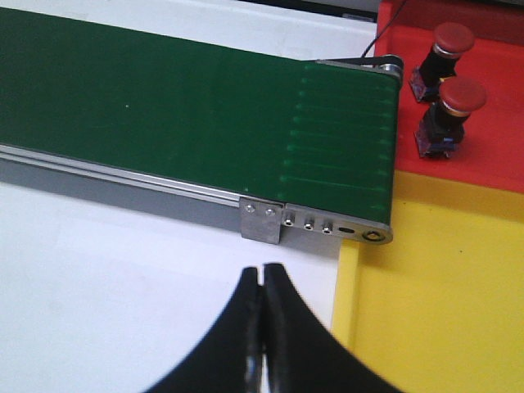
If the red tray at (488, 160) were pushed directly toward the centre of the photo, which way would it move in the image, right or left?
Left
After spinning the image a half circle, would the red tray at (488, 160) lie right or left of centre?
Left
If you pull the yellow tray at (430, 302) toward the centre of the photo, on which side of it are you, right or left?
Left
